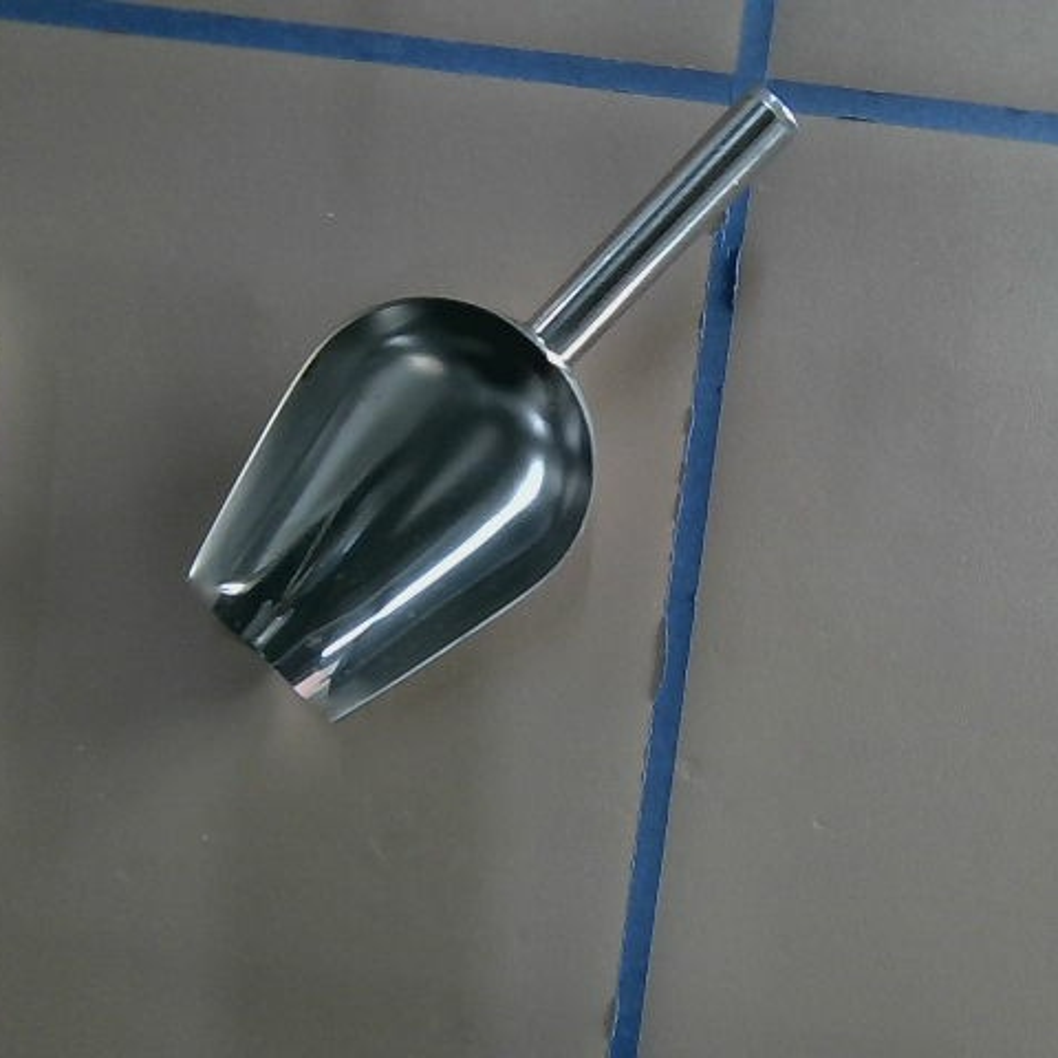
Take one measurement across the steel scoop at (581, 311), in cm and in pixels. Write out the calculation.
Actual span ≈ 23.5 cm
Endpoints: (250, 643), (785, 108)
Apparent span = √((785 - 250)² + (643 - 108)²) = 757 px
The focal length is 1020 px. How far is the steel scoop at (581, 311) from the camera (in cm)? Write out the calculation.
Depth = focal length · actual span / apparent span = 1020 · 23.5 / 757 = 31.7 cm
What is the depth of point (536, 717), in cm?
35.3
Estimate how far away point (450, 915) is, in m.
0.358
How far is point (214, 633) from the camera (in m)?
0.353
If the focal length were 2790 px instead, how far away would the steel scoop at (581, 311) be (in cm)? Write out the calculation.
Depth = focal length · actual span / apparent span = 2790 · 23.5 / 757 = 86.6 cm
